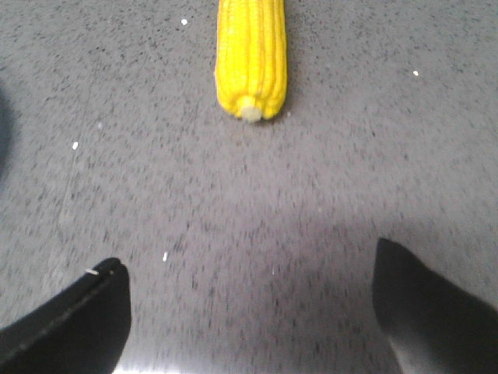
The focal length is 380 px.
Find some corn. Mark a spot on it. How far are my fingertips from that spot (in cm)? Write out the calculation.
Where the fingertips would meet: pixel (256, 283), depth ~ 11.7 cm
Corn: pixel (251, 58), depth ~ 25.4 cm
Forward = object depth - fingertip depth = 25.4 - 11.7 = 13.7 cm
Right of the fingertips ~ 0.0 cm
Down from the fingertips ~ -11.1 cm
Total distance = sqrt(forward**2 + right**2 + down**2) = sqrt(13.7**2 + 0.0**2 + (-11.1)**2) = 17.6 cm
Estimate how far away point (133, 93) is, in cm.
29.8
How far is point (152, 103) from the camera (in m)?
0.294
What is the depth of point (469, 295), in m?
0.086
